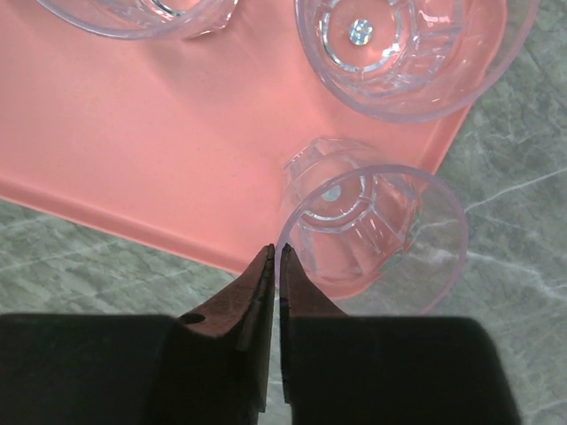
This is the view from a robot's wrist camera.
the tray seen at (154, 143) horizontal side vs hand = left
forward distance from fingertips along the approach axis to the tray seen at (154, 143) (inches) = 3.5
